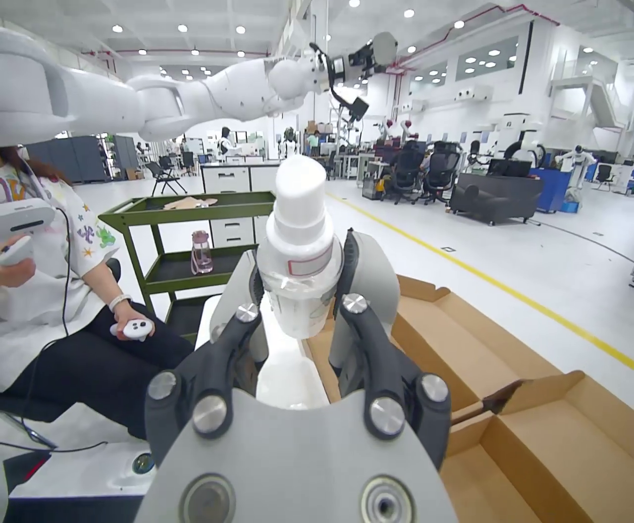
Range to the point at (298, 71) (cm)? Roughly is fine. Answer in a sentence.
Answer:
The distance from the camera to the point at (298, 71) comes out to 52 cm.
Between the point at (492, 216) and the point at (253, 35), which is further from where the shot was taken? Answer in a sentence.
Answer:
In this photo, of the point at (253, 35) and the point at (492, 216), the more distant one is the point at (253, 35).
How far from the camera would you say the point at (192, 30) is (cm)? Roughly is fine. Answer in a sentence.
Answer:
From where the picture was taken, the point at (192, 30) is about 529 cm away.
